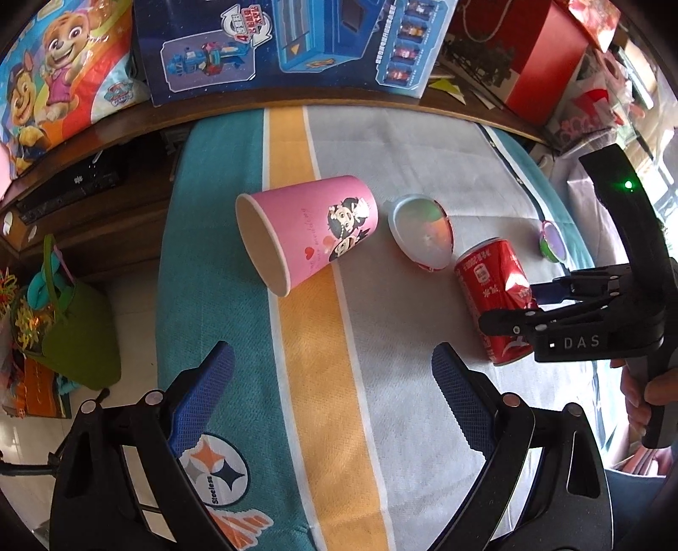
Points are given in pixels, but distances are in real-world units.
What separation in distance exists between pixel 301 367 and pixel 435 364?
0.096 m

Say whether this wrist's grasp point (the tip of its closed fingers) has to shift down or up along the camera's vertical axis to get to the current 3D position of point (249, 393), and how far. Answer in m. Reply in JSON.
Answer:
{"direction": "down", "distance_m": 0.046}

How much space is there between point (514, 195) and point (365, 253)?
0.858ft

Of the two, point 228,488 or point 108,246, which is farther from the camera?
point 108,246

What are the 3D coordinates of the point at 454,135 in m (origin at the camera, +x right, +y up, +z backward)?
(0.193, 0.218, -0.333)

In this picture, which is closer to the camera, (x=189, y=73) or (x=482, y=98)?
(x=189, y=73)

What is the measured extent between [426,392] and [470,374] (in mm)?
106

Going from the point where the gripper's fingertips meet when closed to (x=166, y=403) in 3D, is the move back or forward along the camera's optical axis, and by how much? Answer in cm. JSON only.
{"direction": "back", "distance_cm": 6.6}

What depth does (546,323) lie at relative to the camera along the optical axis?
0.359 ft

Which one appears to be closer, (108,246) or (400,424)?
(400,424)

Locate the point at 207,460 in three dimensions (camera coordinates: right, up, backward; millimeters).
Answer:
(-86, -128, -131)

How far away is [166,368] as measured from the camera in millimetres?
155

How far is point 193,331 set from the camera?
171 millimetres

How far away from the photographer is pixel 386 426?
159 millimetres

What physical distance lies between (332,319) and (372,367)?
46 mm

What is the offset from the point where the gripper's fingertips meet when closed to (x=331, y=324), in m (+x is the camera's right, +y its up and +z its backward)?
(0.000, -0.001, -0.058)

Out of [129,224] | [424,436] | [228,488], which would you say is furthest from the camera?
[129,224]

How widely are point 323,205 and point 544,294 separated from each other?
198 millimetres

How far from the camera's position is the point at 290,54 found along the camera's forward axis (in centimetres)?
24.9

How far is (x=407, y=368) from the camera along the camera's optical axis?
0.180 meters

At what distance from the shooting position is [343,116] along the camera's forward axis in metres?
0.307

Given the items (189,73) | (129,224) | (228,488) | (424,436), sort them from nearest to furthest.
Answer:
(228,488), (424,436), (189,73), (129,224)

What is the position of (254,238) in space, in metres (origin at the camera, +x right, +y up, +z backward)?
(-0.053, 0.025, -0.173)

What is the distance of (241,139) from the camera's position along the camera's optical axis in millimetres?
267

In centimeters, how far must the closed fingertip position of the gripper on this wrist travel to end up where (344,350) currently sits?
5.5

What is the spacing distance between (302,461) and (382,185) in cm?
25.9

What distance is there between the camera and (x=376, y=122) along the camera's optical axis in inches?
12.27
